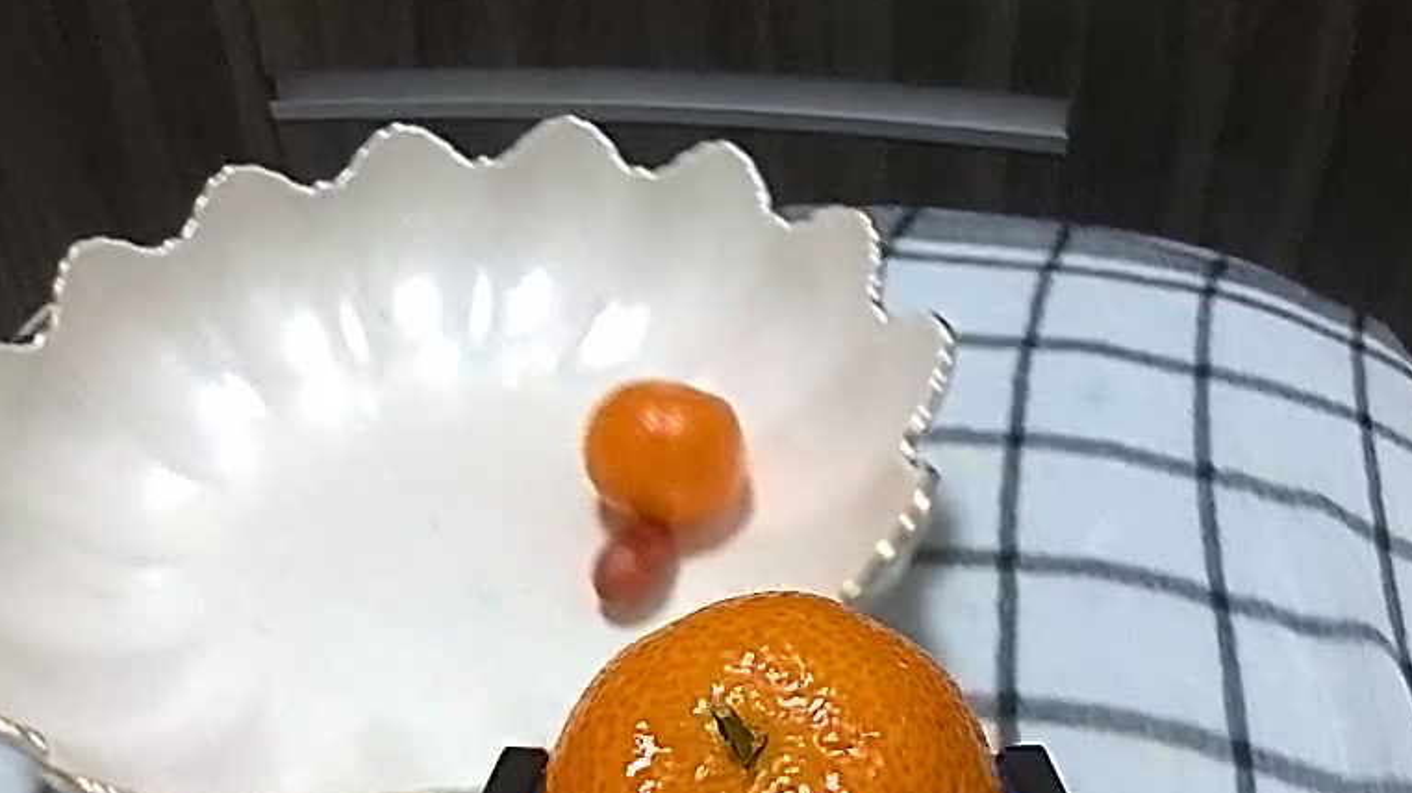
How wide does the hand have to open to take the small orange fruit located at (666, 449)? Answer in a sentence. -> I'd estimate 0.042m.
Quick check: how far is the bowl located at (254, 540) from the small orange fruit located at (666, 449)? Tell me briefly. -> Best guess: 0.132m.
